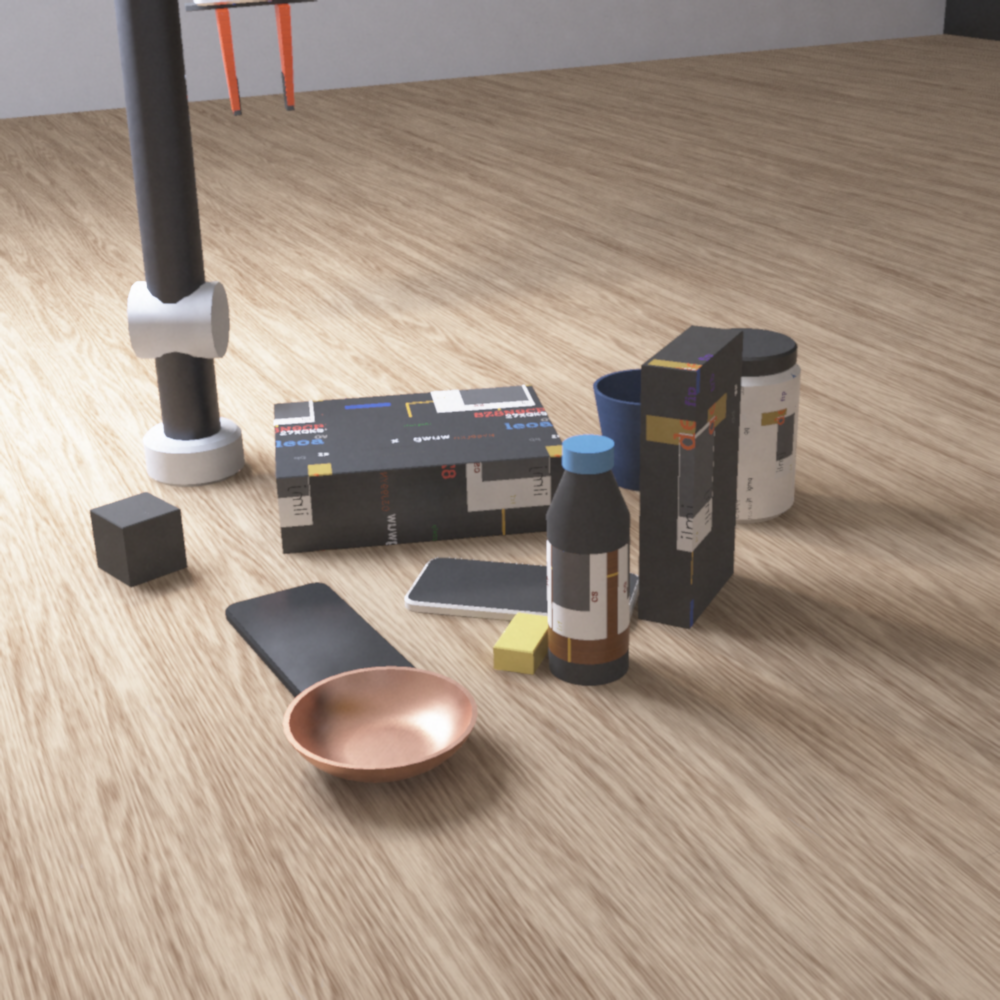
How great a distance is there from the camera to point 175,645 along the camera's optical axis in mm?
964

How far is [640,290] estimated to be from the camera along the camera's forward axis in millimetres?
1720

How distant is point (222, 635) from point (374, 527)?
160 mm

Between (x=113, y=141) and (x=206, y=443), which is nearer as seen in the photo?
(x=206, y=443)

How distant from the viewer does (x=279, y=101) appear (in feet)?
10.38

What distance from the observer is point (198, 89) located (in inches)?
125.78

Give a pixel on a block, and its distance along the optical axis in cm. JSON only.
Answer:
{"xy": [522, 644], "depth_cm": 91.9}

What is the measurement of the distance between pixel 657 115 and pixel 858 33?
1.27 metres

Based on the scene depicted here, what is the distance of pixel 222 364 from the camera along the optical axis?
4.938 ft

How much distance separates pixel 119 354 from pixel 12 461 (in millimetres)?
298

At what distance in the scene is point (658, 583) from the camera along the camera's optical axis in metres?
0.96

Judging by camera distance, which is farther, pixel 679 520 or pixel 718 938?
pixel 679 520

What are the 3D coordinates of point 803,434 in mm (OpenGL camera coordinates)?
(260, 56, -1283)

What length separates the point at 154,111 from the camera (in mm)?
1110

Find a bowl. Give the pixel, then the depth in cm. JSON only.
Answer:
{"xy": [380, 723], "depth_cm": 86.3}

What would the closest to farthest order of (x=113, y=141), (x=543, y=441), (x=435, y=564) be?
(x=435, y=564), (x=543, y=441), (x=113, y=141)

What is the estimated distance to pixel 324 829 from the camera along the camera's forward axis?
2.547 ft

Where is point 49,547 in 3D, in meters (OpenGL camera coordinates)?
(-0.334, -0.035, -1.109)

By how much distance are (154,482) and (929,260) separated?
3.392 feet
